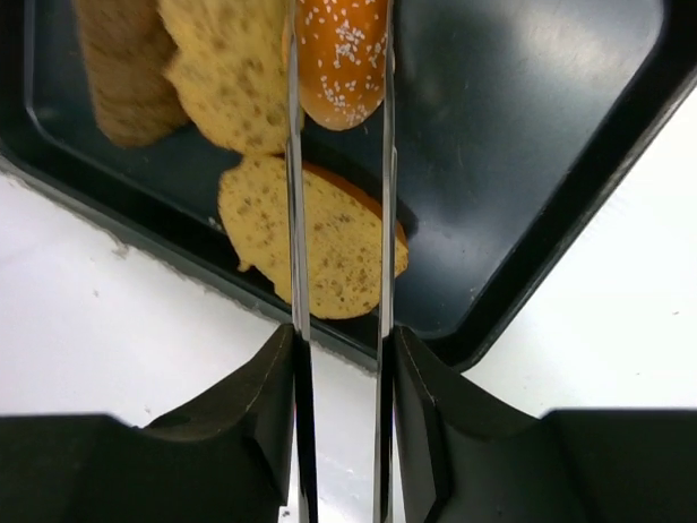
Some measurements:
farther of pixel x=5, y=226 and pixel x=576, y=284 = pixel x=5, y=226
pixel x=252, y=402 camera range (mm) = 83
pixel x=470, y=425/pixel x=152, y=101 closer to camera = pixel x=470, y=425
